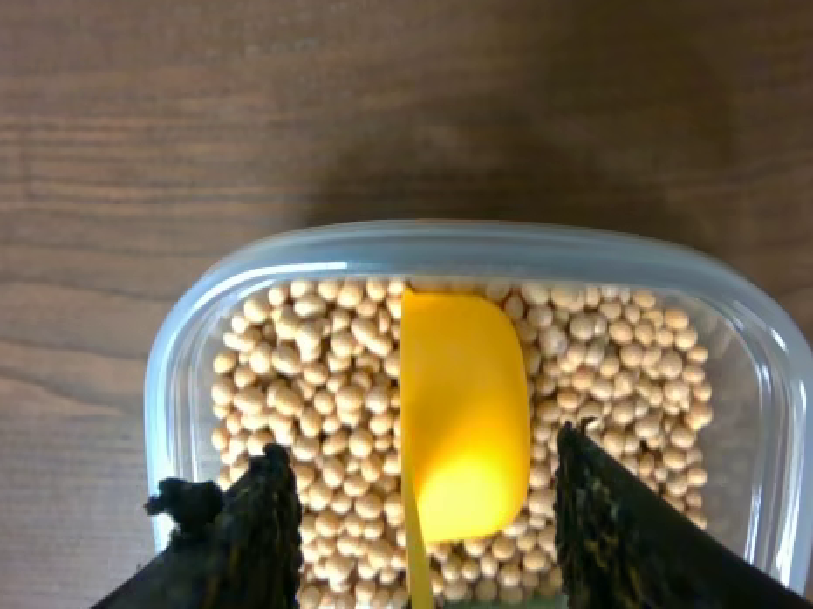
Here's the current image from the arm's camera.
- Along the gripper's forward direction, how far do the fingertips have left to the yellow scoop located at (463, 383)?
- About 37 mm.
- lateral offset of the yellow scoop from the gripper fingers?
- Right: 12 mm.
